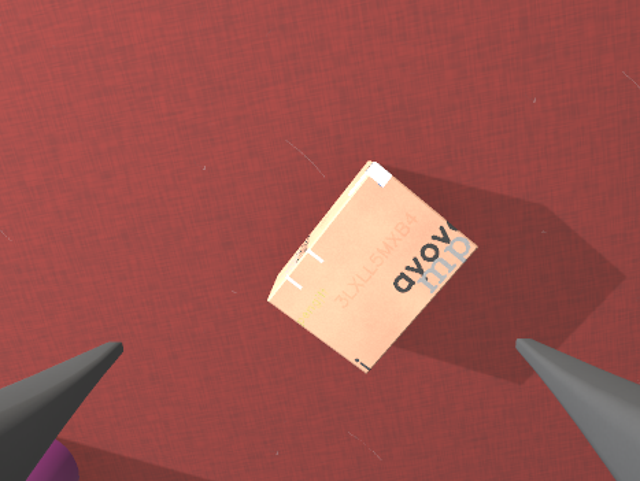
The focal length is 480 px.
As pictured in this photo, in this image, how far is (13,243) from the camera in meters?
0.258

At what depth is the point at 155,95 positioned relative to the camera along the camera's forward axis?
0.799ft

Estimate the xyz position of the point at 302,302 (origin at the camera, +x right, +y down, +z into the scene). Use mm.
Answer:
(-8, 27, 211)

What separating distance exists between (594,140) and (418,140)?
0.089m

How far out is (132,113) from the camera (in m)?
0.245

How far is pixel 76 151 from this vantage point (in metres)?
0.249

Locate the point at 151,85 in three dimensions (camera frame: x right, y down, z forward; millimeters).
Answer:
(-82, -75, 243)

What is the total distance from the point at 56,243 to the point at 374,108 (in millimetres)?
180

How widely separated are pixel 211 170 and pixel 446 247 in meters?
0.124

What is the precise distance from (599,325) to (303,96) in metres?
0.202

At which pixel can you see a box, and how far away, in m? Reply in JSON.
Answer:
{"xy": [369, 267], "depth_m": 0.208}

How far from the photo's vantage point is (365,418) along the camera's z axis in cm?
27.2

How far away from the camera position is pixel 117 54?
24.0 cm

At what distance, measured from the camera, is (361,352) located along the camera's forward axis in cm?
21.5

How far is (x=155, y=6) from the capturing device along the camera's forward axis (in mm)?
236
